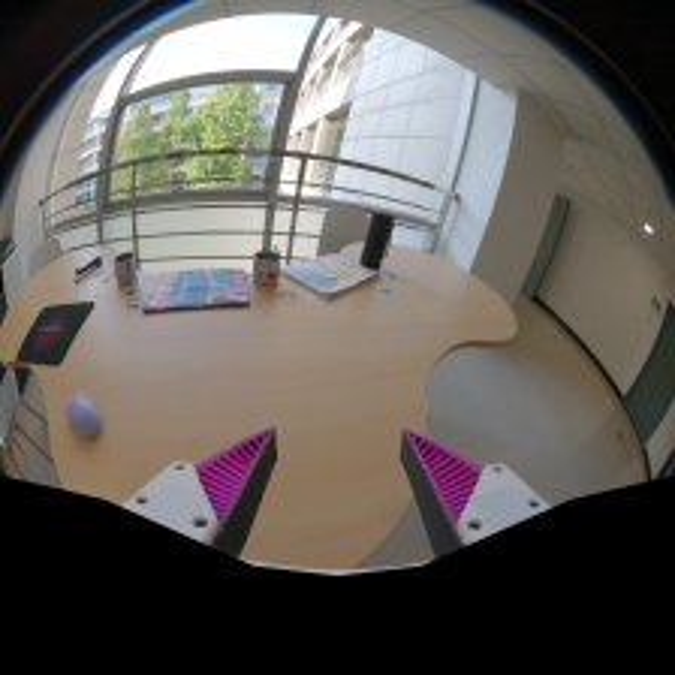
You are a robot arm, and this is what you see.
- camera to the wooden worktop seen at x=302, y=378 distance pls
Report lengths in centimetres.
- 46 centimetres
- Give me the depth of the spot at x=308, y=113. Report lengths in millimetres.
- 1392 millimetres
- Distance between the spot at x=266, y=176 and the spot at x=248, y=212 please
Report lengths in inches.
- 12 inches
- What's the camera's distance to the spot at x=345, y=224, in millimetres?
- 1569 millimetres
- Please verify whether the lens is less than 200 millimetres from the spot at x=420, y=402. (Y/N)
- N
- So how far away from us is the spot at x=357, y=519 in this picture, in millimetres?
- 277 millimetres
